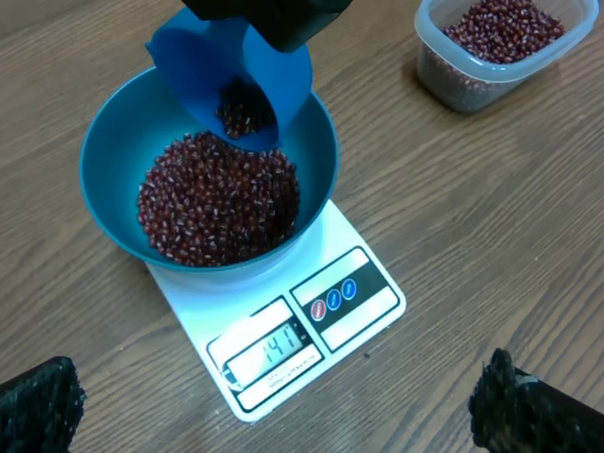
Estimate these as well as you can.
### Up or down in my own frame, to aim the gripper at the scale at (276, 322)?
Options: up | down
down

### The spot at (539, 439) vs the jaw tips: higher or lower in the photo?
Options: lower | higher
lower

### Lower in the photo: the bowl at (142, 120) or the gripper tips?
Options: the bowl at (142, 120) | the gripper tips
the gripper tips

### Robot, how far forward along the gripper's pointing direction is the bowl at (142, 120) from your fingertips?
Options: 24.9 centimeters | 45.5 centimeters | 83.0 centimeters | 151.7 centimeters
24.9 centimeters

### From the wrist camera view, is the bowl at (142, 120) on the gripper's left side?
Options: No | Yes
Yes

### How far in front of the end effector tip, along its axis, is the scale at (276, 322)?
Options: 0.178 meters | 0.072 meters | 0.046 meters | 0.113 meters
0.178 meters

